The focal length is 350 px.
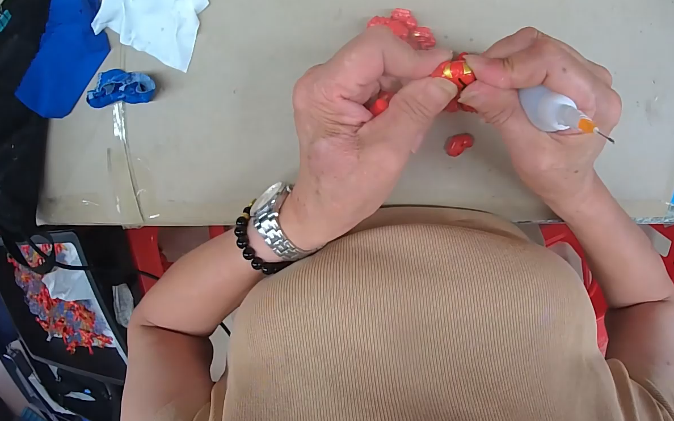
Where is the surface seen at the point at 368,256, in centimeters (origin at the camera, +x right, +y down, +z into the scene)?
(1.9, 2.8, 21.2)

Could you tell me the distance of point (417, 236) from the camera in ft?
0.711

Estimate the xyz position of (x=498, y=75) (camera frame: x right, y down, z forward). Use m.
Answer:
(0.072, -0.064, 0.140)

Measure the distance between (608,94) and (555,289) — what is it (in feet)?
0.400

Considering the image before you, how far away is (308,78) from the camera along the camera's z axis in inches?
6.06

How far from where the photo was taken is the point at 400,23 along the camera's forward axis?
21.6cm

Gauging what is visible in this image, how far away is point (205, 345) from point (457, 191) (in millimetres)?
244

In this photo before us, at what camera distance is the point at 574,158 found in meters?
0.146

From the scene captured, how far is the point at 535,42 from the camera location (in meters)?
0.127

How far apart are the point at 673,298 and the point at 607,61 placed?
248 mm

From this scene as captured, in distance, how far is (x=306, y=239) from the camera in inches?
7.90

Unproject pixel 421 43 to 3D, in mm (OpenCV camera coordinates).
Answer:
(55, -119, 222)

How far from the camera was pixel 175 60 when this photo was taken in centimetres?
23.5

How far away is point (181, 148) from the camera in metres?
0.262

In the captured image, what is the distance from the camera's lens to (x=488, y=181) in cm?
26.8
